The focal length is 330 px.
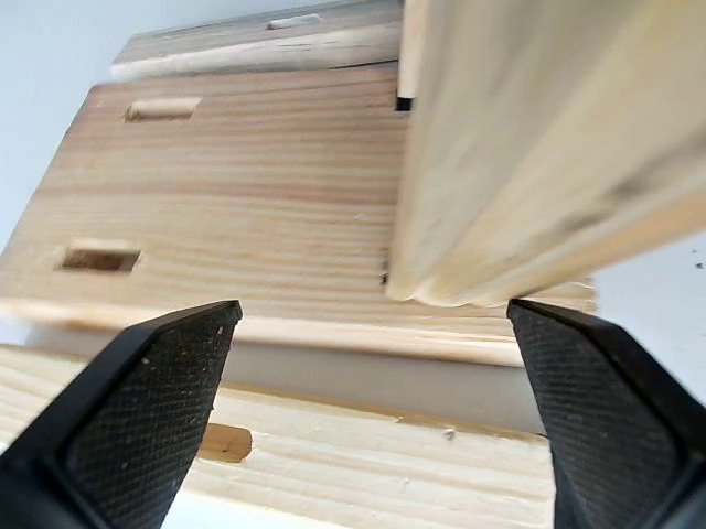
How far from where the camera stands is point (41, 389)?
0.135 meters

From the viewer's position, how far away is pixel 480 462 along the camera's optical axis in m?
0.099

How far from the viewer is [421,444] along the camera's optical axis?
103 millimetres

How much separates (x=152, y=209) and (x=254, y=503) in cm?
11.6

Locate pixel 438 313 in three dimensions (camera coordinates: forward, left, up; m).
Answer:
(0.109, -0.024, -0.009)

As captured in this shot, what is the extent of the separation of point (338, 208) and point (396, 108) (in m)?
0.057

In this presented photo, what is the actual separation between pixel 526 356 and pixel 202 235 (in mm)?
120

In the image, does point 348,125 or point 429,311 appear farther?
point 348,125

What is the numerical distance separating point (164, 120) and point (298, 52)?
74 millimetres

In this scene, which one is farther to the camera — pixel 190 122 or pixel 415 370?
pixel 190 122

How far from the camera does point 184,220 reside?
133 millimetres

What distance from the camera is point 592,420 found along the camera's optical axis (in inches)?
2.51

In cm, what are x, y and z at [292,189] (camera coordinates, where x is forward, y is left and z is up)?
(13.4, 2.9, 3.9)

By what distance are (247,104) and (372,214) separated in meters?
0.087

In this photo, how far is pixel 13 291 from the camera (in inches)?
5.03

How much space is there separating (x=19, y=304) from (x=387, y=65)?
0.183m

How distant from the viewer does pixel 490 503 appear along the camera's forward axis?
9.6 centimetres

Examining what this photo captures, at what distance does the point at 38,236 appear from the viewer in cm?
13.7

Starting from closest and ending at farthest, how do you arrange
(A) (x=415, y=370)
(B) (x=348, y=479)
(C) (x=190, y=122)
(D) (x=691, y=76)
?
1. (D) (x=691, y=76)
2. (B) (x=348, y=479)
3. (A) (x=415, y=370)
4. (C) (x=190, y=122)

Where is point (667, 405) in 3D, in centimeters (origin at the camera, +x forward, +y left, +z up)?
(5.3, -4.8, -1.9)

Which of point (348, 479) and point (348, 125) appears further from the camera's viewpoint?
point (348, 125)

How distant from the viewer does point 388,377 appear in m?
0.127

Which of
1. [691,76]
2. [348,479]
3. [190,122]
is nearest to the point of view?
[691,76]
